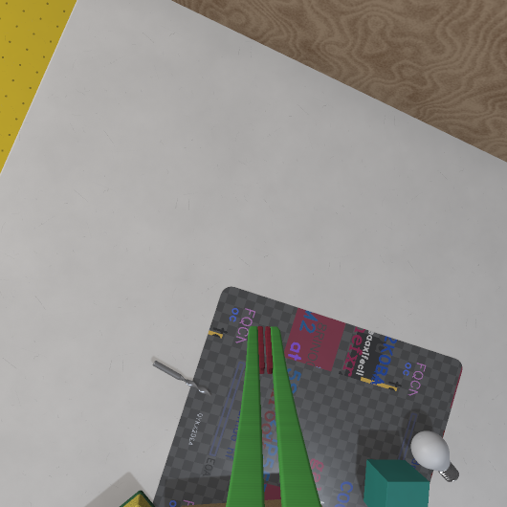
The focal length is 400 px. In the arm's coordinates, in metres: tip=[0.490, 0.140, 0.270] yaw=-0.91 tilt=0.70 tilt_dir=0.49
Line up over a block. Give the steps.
Block: pixel (396, 493)
Spot straight below the gripper: (212, 288)
Offset right in the image ≈ 0.179 m
Offset up in the image ≈ -0.195 m
Image right, in the arm's axes = (cos(yaw), sin(yaw)) = (cos(-0.91), sin(-0.91)) = (0.614, -0.790)
Image up, in the arm's axes = (-sin(yaw), cos(yaw)) = (0.790, 0.614)
Move = offset right × image right + offset up × image up = 0.179 × (0.614, -0.790) + (-0.195) × (0.790, 0.614) = (-0.044, -0.261) m
New position = tip + move = (0.490, 0.140) + (-0.044, -0.261) = (0.446, -0.121) m
Distance to move = √((-0.044)² + (-0.261)²) = 0.265 m
Lined up already (within 0.02 m)? 0.265 ≥ 0.02, so no
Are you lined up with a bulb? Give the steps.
Bulb: pixel (433, 454)
Spot straight below the gripper: (212, 288)
Offset right in the image ≈ 0.224 m
Offset up in the image ≈ -0.164 m
Image right, in the arm's axes = (cos(yaw), sin(yaw)) = (cos(-0.91), sin(-0.91)) = (0.614, -0.790)
Image up, in the arm's axes = (-sin(yaw), cos(yaw)) = (0.790, 0.614)
Move = offset right × image right + offset up × image up = 0.224 × (0.614, -0.790) + (-0.164) × (0.790, 0.614) = (0.008, -0.278) m
New position = tip + move = (0.490, 0.140) + (0.008, -0.278) = (0.498, -0.138) m
Distance to move = √(0.008² + (-0.278)²) = 0.278 m
Lined up (within 0.02 m)? 0.278 ≥ 0.02, so no
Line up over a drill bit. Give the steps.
Drill bit: pixel (180, 377)
Spot straight below the gripper: (212, 288)
Offset right in the image ≈ -0.031 m
Offset up in the image ≈ -0.089 m
Image right, in the arm's axes = (cos(yaw), sin(yaw)) = (cos(-0.91), sin(-0.91)) = (0.614, -0.790)
Image up, in the arm's axes = (-sin(yaw), cos(yaw)) = (0.790, 0.614)
Move = offset right × image right + offset up × image up = -0.031 × (0.614, -0.790) + (-0.089) × (0.790, 0.614) = (-0.089, -0.030) m
New position = tip + move = (0.490, 0.140) + (-0.089, -0.030) = (0.401, 0.110) m
Distance to move = √((-0.089)² + (-0.030)²) = 0.094 m
Lined up already (within 0.02 m)? 0.094 ≥ 0.02, so no
